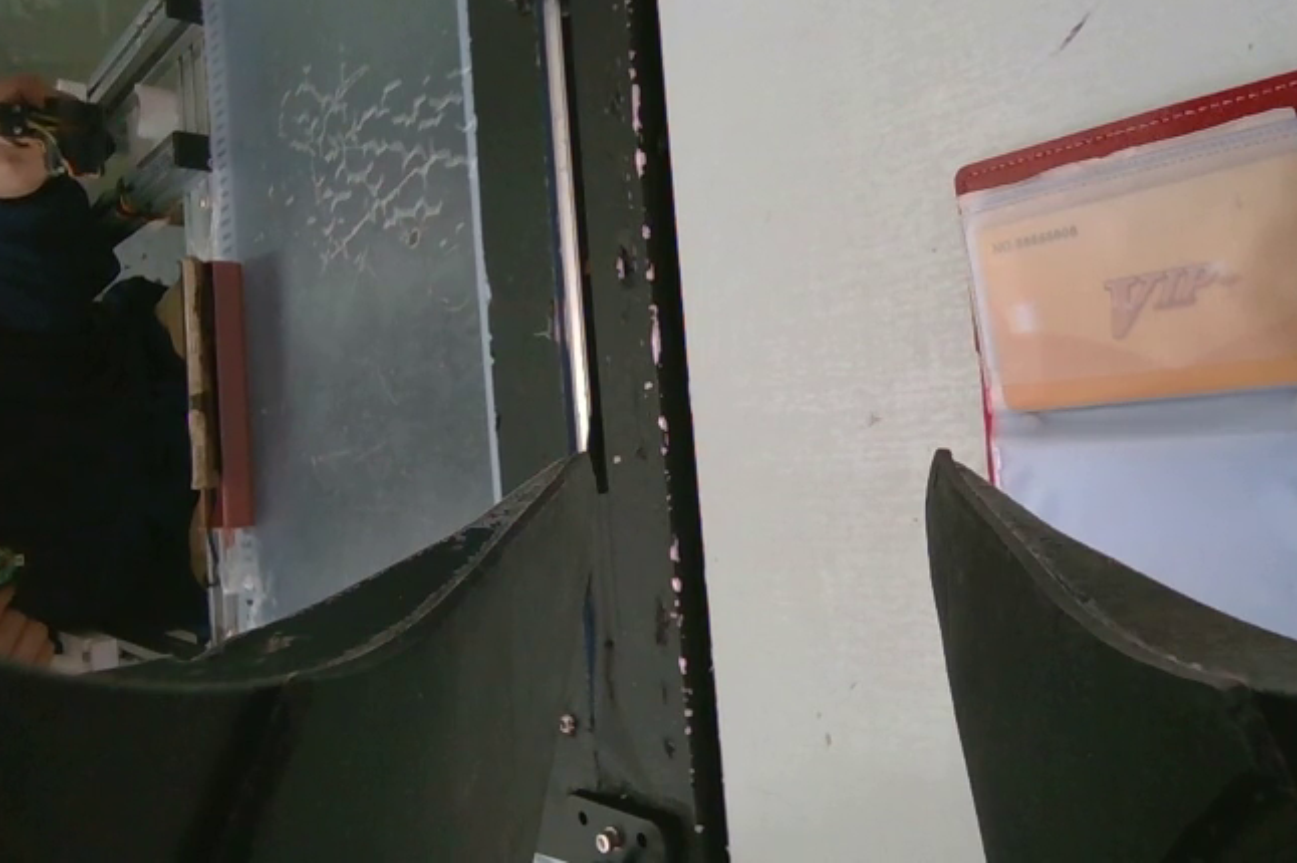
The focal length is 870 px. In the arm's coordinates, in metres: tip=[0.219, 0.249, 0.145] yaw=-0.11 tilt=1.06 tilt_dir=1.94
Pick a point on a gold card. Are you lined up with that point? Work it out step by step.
Gold card: at (1157, 290)
Where the gripper would land if lowered vertically: (1045, 438)
Gap right in the picture ≈ 0.032 m
Gap up in the picture ≈ 0.041 m
Picture right, in the arm's axes = (cos(yaw), sin(yaw)) = (cos(-0.11), sin(-0.11)) = (0.994, -0.110)
Picture up, in the arm's axes = (-sin(yaw), cos(yaw)) = (0.110, 0.994)
Move = gap right · picture right + gap up · picture up = 0.032 · (0.994, -0.110) + 0.041 · (0.110, 0.994) = (0.036, 0.037) m
New position = tip + move = (0.219, 0.249) + (0.036, 0.037) = (0.255, 0.286) m
Length of the move = √(0.036² + 0.037²) = 0.052 m
Lined up (within 0.02 m)? 0.052 ≥ 0.02, so no
